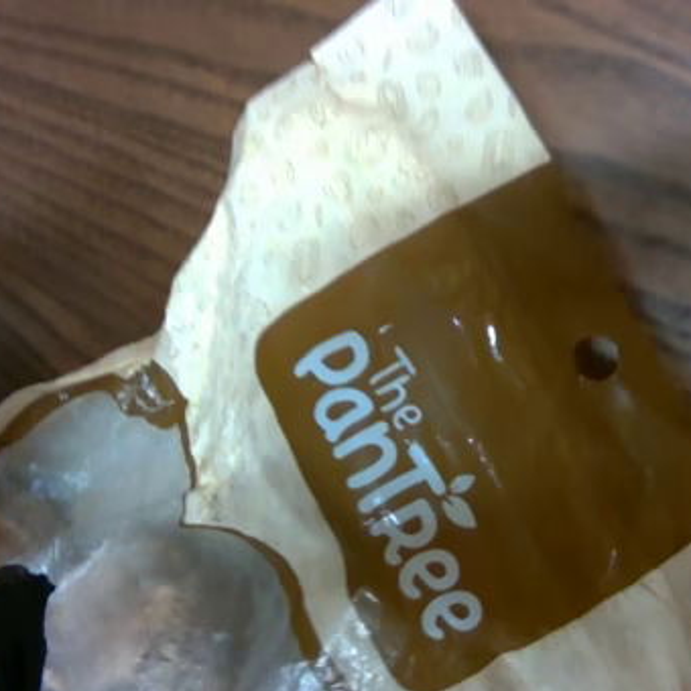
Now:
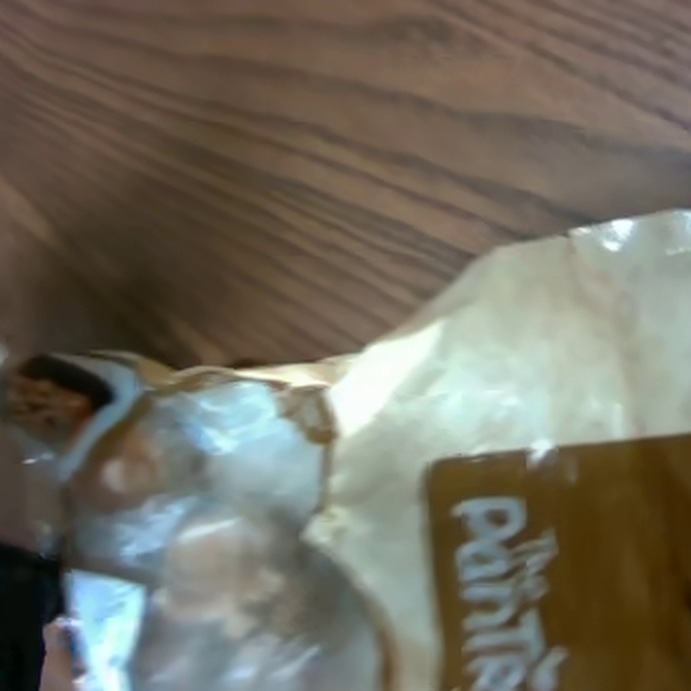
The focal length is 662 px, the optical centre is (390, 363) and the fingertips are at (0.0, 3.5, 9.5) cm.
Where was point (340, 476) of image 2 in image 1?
[201, 440]
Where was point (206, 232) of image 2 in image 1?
[54, 181]
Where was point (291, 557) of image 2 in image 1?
[178, 555]
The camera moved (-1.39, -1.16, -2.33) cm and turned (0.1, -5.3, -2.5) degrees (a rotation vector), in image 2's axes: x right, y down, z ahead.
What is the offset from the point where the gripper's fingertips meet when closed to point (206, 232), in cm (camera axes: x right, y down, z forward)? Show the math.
In image 1: (54, 181)
Lens distortion: small
Without the rotation = (54, 181) rotated by (-0.1, 5.3, 2.5) degrees = (136, 177)
Shift in x = 136 − 206 = -70 px
Pixels from centre = 136 − 390 = -254 px
Depth = (focal length × move right − pixels from centre × move ahead) ÷ shift = (662 × (-1.39) − (-254) × (-2.33)) ÷ (-70) = (-920.18 − 591.82) ÷ (-70) = -1512 ÷ (-70) = 21.6 cm
Right of the camera = (x − centre x) × depth ÷ focal length = (206 − 390) × 21.6 ÷ 662 = -6.0 cm
Down from the camera = (y − centre y) × depth ÷ focal length = (232 − 363) × 21.6 ÷ 662 = -4.3 cm
From the fingertips = (right, down, depth) − fingertips = (-6.0, -4.3, 21.6) − (0.0, 3.5, 9.5) = (-6.0, -7.8, 12.1) cm
Between the fingers? no
